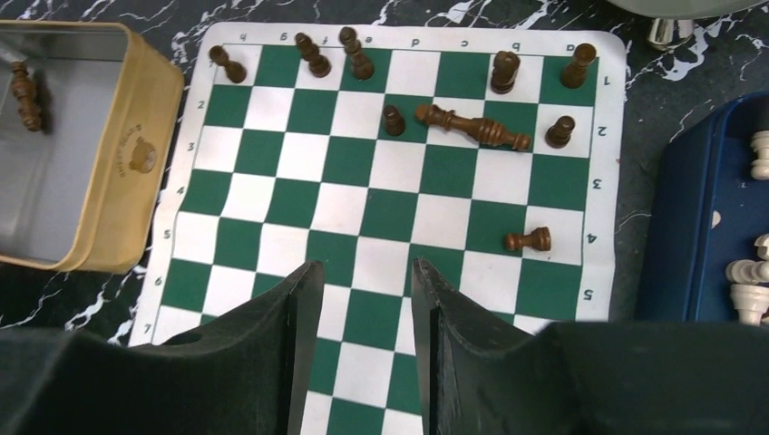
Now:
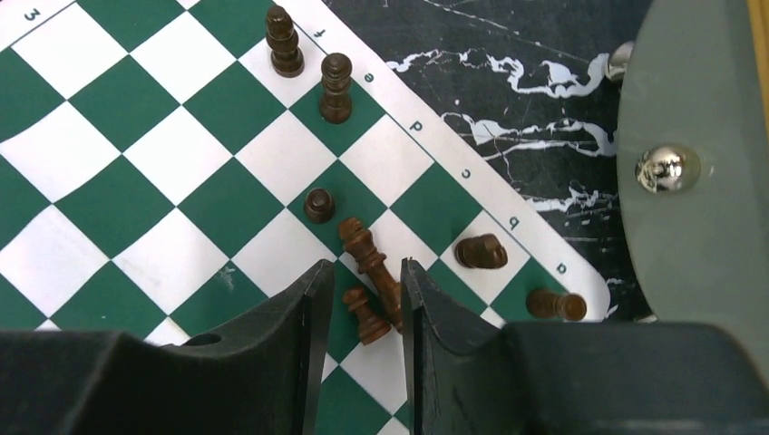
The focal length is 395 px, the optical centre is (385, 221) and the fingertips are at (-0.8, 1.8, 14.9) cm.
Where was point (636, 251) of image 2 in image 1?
out of view
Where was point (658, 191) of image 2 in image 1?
out of view
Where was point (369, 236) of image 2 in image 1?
[436, 106]
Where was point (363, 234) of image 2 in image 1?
[431, 107]
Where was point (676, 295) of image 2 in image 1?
out of view
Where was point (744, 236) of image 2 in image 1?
out of view
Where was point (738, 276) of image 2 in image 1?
out of view
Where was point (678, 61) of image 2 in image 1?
out of view
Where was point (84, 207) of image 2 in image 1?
[279, 213]
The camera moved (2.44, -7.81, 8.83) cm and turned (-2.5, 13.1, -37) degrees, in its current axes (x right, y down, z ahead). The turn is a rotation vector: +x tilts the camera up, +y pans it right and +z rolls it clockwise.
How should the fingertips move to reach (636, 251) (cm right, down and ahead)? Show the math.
Same point in image 1: out of view, so can't triangulate
Depth ≈ 19.4 cm
Right of the camera ≈ 12.5 cm
Down from the camera ≈ 1.5 cm
From the fingertips = (right, down, depth) - fingertips = (12.5, 1.5, 19.4) - (-0.8, 1.8, 14.9) = (13.3, -0.3, 4.5) cm
Between the fingers? no
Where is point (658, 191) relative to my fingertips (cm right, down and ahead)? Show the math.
Same point in image 1: out of view, so can't triangulate
Depth ≈ 17.2 cm
Right of the camera ≈ 12.1 cm
Down from the camera ≈ -1.3 cm
From the fingertips = (right, down, depth) - fingertips = (12.1, -1.3, 17.2) - (-0.8, 1.8, 14.9) = (12.9, -3.1, 2.3) cm
Between the fingers? no
